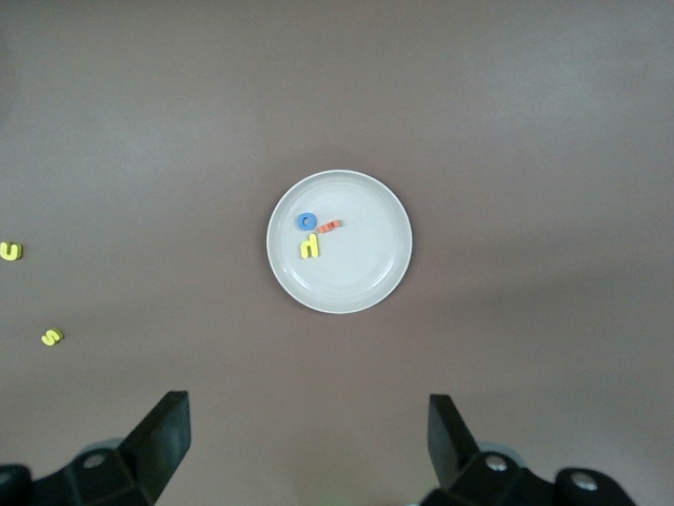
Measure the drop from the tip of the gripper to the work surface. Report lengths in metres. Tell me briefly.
The tips are 0.423 m up.

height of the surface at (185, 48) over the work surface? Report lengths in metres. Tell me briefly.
Its height is 0.000 m.

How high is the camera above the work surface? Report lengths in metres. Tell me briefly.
It's 0.573 m up.

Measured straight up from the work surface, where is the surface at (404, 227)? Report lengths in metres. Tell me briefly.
It's 0.018 m up.

